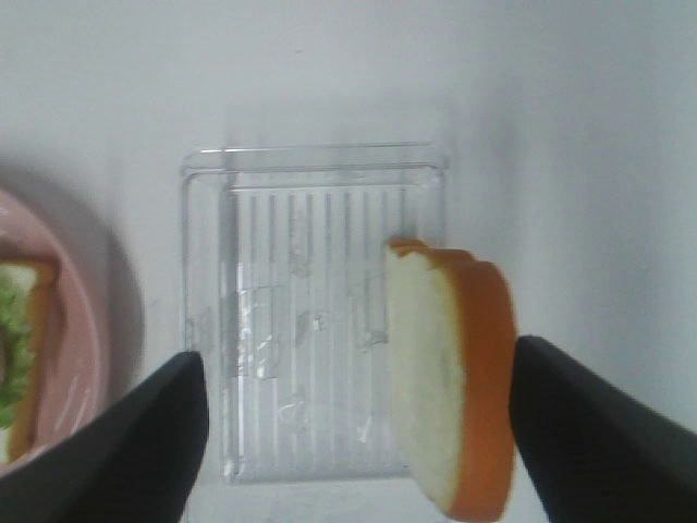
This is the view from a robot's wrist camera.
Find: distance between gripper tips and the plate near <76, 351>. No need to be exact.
25 cm
